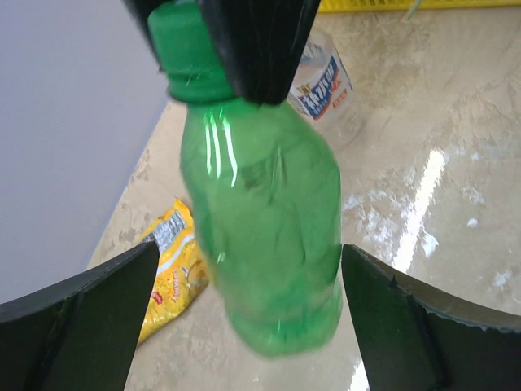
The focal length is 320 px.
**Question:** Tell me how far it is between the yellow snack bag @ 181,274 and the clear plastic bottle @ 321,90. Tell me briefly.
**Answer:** Roughly 0.322 metres.

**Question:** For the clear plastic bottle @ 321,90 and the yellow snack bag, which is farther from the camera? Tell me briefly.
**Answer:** That's the yellow snack bag.

